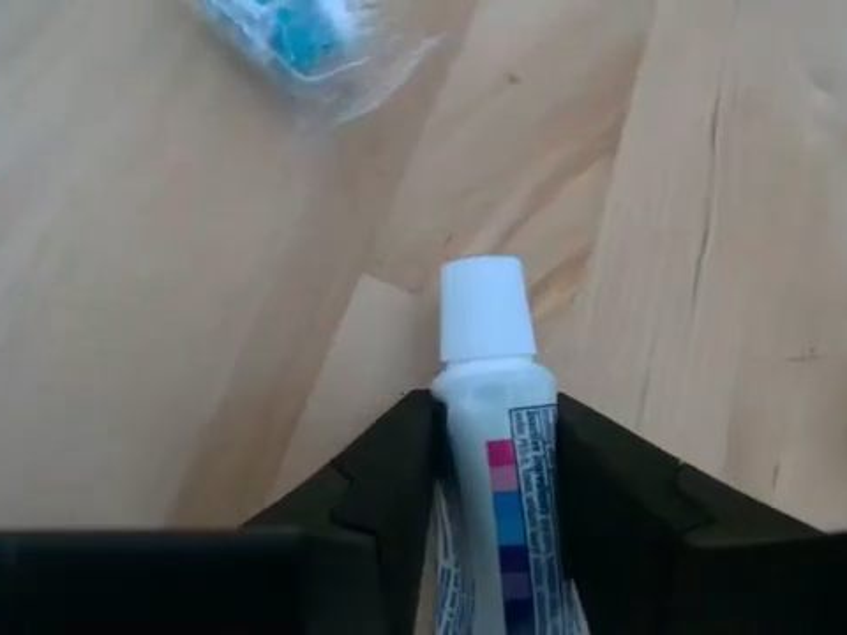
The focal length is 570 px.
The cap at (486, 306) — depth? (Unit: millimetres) 98 mm
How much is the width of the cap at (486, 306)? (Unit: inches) 0.6 in
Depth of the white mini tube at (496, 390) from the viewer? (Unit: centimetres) 9.1 cm
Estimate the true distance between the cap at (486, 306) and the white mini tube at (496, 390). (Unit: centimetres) 1.5 cm
